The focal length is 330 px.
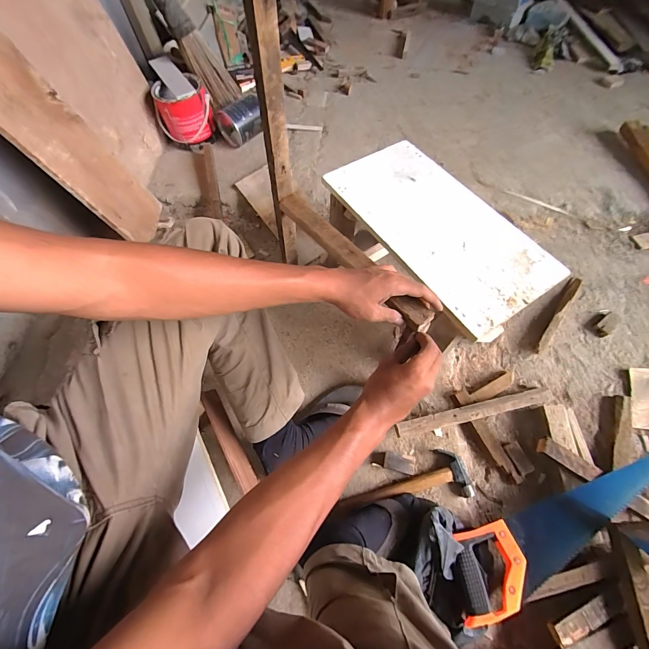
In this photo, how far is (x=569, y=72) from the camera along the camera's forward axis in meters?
1.19

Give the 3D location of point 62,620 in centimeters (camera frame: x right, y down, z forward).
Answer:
(-21.2, 24.0, 26.6)

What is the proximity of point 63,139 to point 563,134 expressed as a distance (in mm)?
1367

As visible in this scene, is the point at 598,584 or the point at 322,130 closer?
the point at 598,584

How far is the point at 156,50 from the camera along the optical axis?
110.5cm

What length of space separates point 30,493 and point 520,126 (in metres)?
1.38

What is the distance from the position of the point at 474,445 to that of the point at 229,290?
0.58 meters

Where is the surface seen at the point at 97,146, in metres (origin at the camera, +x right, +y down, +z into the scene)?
(-0.535, -0.418, 0.774)

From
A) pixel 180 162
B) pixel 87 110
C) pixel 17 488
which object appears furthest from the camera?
pixel 180 162

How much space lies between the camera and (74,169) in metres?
0.71

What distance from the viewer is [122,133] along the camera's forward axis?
2.993 ft

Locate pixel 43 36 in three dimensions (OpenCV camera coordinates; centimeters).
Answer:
(-58.8, -60.2, 68.9)

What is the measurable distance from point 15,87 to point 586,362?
1.28 metres

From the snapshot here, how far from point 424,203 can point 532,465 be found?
547mm

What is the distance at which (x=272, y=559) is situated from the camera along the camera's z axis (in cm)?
27.3

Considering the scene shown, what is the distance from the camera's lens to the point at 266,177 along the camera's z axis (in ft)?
3.22

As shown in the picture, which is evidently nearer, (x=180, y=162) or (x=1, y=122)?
(x=1, y=122)

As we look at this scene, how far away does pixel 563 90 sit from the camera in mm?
1133

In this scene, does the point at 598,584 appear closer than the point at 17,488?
No

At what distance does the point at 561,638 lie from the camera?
0.49 meters

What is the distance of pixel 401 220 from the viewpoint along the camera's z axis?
58.5 centimetres

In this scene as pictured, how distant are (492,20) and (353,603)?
6.350 ft

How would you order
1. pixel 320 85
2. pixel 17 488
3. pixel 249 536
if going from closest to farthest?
pixel 17 488
pixel 249 536
pixel 320 85
